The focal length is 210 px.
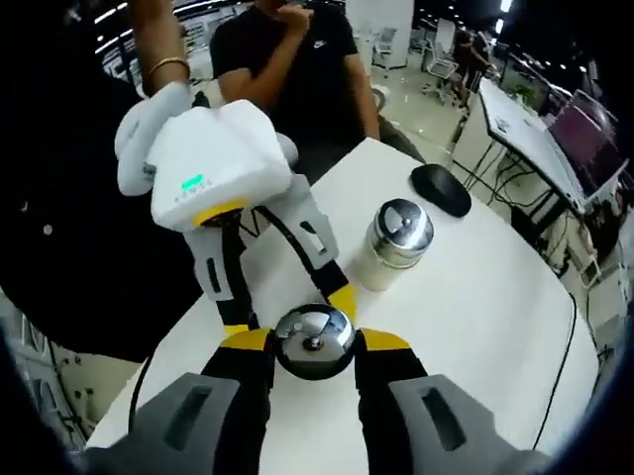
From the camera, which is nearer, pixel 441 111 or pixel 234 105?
pixel 234 105

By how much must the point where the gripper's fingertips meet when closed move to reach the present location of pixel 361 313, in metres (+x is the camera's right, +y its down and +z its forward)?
(0.033, 0.019, 0.060)

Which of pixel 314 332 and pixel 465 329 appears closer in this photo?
pixel 314 332

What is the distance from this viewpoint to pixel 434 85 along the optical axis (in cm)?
253.7

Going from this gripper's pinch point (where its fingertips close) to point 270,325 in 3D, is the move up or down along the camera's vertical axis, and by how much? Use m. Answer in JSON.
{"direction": "down", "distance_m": 0.028}

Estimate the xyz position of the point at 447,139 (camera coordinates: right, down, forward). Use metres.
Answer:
(1.409, -1.038, 1.708)

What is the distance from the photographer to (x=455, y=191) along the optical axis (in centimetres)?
24.3

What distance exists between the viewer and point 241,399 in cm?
4.7

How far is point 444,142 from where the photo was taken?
166.2 centimetres

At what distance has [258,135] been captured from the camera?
81mm

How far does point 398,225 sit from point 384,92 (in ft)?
2.613

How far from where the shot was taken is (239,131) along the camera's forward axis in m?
0.077

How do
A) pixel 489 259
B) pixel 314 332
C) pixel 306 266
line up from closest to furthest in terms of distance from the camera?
pixel 314 332 → pixel 306 266 → pixel 489 259

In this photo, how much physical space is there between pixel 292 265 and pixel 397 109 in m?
2.556

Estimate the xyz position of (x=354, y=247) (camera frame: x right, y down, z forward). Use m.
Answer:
(0.043, 0.012, 0.224)

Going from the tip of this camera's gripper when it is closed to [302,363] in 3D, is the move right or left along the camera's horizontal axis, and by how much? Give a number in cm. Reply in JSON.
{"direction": "left", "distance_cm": 1.8}

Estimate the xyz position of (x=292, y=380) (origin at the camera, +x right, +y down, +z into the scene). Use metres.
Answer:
(-0.020, 0.131, 0.155)

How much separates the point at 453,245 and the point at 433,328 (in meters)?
0.110

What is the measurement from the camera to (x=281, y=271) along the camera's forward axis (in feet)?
0.687

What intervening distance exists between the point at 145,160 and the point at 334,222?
0.200 meters

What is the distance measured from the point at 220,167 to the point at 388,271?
0.133 metres

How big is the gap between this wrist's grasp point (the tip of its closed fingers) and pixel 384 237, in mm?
64

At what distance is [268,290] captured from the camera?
19.9cm

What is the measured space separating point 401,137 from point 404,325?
0.661 metres

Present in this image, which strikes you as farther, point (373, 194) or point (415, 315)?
point (373, 194)

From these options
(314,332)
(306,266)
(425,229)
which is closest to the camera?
(314,332)

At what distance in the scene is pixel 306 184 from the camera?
0.141 m
